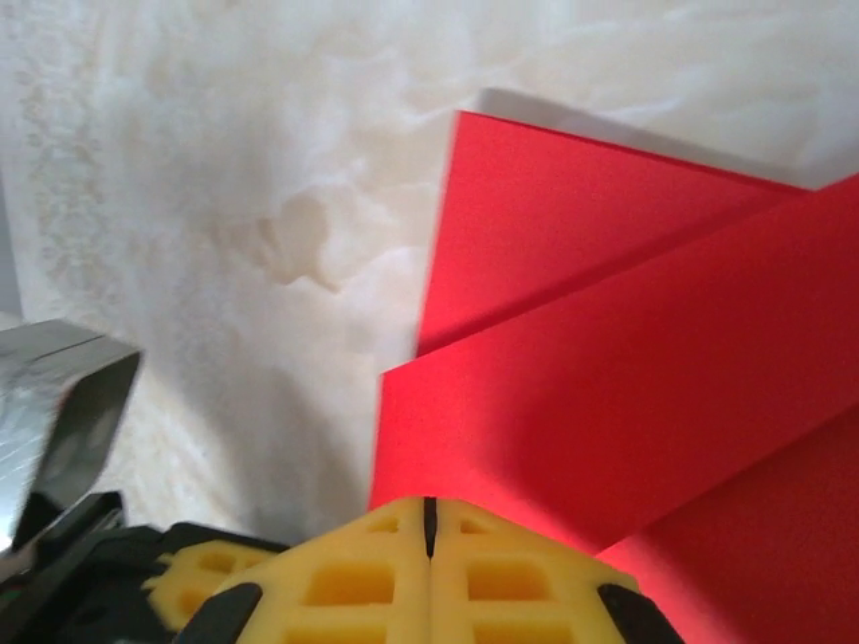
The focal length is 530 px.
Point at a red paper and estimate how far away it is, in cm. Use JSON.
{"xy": [600, 408], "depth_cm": 8.9}
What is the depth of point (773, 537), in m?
0.07
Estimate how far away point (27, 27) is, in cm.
33.5
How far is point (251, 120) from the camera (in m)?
0.16
